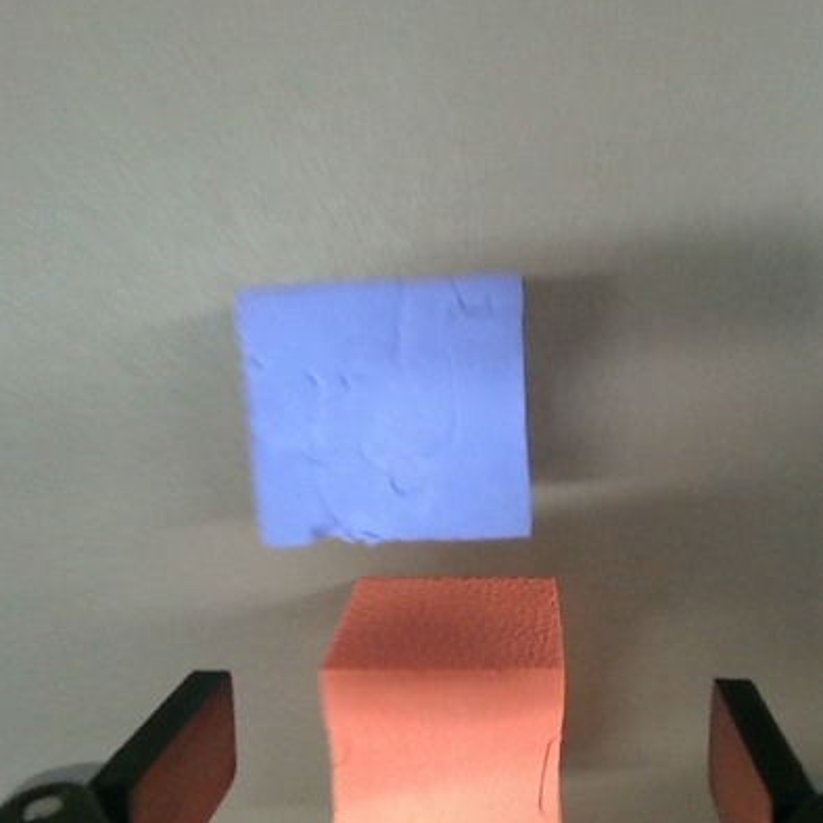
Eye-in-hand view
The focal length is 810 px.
### Where in the image can you see an orange block? (Use "skip" if it's out of view.)
x=445, y=765

### how far is the hand from the purple-blue cube at x=389, y=412 at the finger tips
In mm, please. (Use "skip" if it's out of view.)
approx. 68 mm

